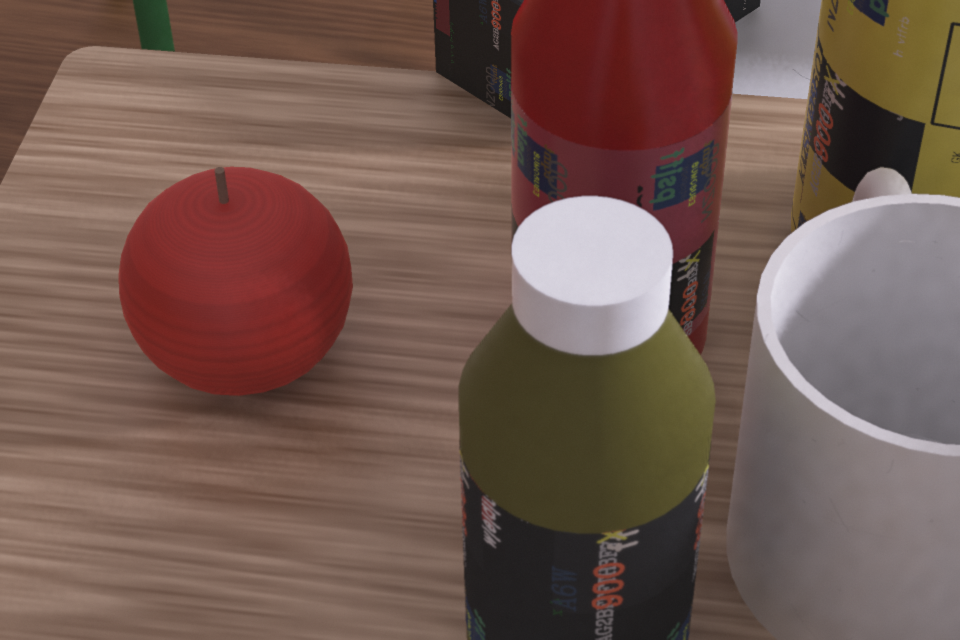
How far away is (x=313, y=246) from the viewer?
1.507 ft

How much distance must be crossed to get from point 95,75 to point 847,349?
0.274 meters

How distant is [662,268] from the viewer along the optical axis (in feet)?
1.090

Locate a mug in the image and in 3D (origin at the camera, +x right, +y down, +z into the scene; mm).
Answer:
[835, 478], at (75, 33, 379)

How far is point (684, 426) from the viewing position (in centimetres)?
35.0

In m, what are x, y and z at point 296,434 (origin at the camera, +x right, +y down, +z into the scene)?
(-0.049, 0.030, 0.477)

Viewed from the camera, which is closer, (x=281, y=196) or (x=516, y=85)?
(x=516, y=85)

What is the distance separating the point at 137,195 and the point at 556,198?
162 mm

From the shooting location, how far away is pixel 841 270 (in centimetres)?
42.5

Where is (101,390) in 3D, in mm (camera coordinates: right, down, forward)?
(-103, 19, 490)

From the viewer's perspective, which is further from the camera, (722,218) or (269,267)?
(722,218)

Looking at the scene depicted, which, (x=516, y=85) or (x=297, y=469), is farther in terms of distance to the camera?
(x=297, y=469)

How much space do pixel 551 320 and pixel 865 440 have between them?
3.07 inches

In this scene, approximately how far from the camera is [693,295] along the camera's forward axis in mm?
469

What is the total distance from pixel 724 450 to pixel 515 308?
146mm

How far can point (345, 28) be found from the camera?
6.223 ft

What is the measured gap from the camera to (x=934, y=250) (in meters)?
0.424

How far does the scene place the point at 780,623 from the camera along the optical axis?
0.424 meters
